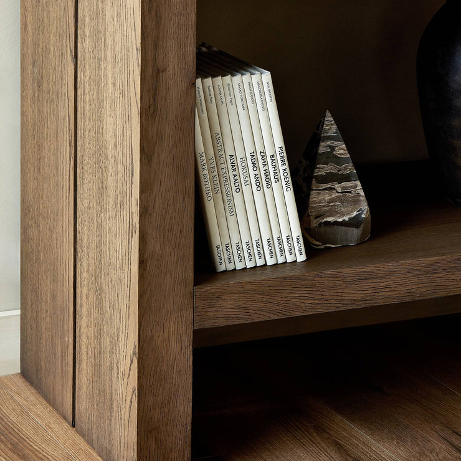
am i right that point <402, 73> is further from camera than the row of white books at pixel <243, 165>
Yes
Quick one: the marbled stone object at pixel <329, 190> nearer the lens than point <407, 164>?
Yes
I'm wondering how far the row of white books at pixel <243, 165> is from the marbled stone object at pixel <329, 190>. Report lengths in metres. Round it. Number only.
0.17
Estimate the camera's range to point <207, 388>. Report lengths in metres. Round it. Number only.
1.58
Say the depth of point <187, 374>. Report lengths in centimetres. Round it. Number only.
128
